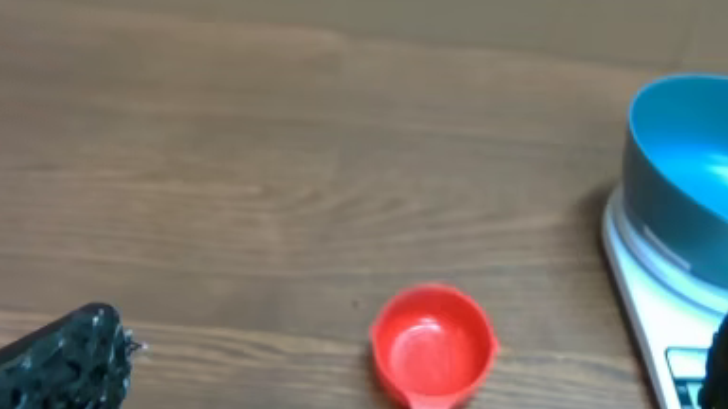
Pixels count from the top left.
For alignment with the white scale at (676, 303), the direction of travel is right.
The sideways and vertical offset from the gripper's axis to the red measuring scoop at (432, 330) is 3mm to the right and 182mm down.
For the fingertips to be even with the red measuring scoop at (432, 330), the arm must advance 185mm.
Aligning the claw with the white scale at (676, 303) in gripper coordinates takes 152mm to the right and 192mm down.
